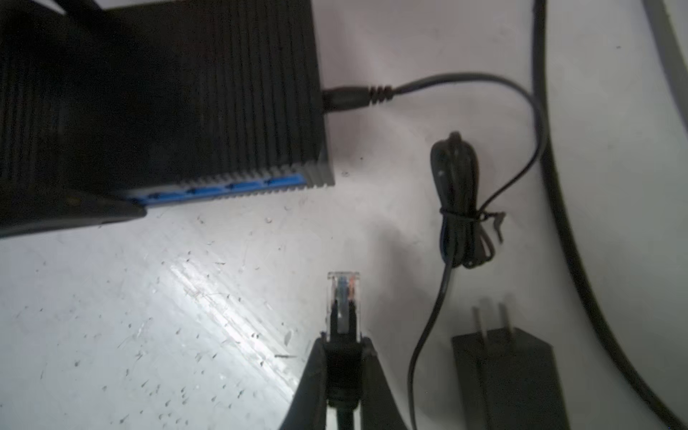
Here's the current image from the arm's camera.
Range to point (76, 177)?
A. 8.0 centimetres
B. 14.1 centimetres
A
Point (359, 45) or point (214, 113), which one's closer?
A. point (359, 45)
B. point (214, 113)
B
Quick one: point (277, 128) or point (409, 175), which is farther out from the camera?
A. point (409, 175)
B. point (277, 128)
A
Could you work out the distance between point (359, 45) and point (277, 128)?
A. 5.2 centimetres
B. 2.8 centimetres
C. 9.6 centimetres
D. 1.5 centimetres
C
